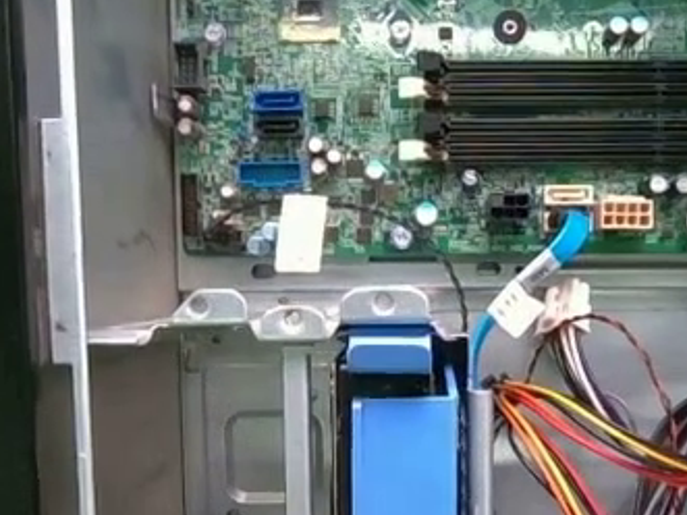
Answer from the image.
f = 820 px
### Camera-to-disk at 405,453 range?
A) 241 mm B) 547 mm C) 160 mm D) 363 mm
C

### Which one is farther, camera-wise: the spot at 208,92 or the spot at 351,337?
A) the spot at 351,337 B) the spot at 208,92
B

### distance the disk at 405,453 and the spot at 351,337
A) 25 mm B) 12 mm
A

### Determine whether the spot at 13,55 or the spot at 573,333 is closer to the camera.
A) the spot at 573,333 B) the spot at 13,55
B

